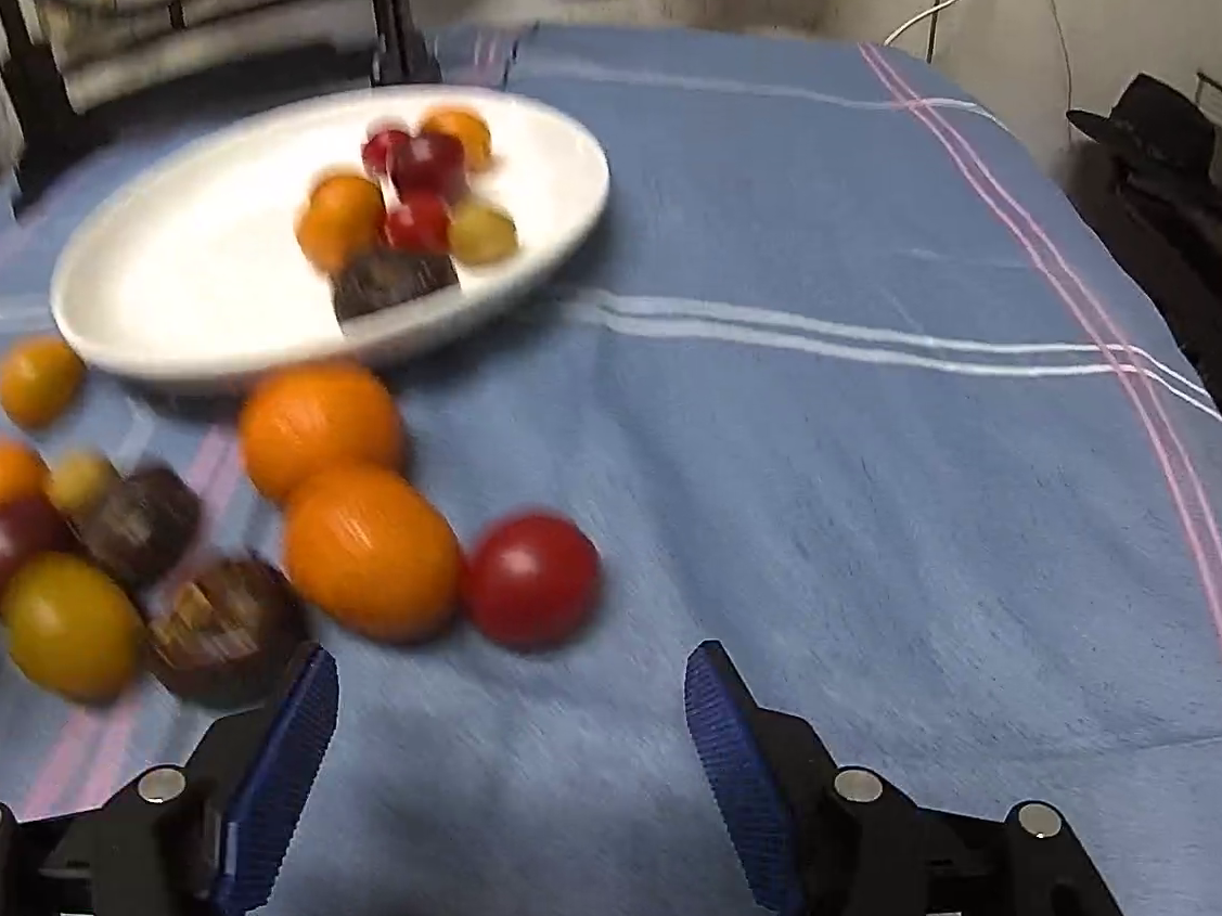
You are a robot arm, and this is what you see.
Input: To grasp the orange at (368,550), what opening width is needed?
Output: About 1.8 inches
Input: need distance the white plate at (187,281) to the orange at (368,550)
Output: About 8.5 inches
